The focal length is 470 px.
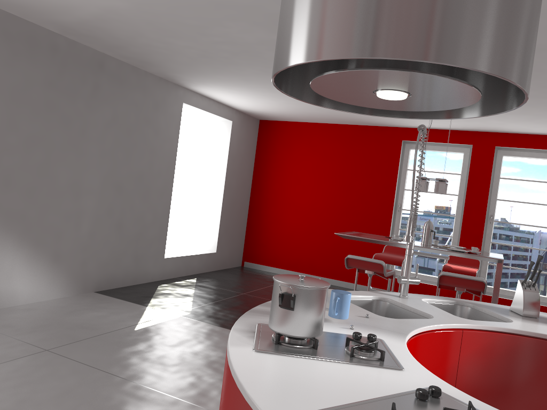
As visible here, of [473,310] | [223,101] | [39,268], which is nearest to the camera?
[473,310]

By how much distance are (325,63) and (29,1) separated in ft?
10.5

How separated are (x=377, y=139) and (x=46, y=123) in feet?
15.7

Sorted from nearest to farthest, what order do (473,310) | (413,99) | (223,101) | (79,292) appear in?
(413,99), (473,310), (79,292), (223,101)

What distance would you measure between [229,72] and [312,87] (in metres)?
4.06

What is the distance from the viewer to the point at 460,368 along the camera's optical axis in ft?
6.96

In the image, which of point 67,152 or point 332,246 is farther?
point 332,246

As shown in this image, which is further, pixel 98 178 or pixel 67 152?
pixel 98 178

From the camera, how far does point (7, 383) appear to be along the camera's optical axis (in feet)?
9.46

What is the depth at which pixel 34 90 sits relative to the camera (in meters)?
4.34

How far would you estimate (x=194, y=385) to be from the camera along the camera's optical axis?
10.5 feet

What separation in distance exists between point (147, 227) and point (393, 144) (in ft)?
12.7

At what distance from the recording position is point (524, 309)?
2458 millimetres

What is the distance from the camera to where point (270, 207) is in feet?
26.8

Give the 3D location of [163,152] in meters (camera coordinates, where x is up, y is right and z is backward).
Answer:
(0.67, -1.41, -6.09)

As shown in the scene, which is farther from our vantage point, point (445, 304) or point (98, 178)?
point (98, 178)

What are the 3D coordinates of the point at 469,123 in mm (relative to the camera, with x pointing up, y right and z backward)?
(1086, 2611, -6318)

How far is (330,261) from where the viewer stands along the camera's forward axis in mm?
7679

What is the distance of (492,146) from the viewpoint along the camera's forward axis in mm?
6710

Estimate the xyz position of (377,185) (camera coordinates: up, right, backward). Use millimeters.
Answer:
(304, 1628, -7387)

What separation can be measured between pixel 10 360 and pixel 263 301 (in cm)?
312

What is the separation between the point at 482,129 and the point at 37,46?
18.4 feet

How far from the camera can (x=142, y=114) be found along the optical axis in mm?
5654
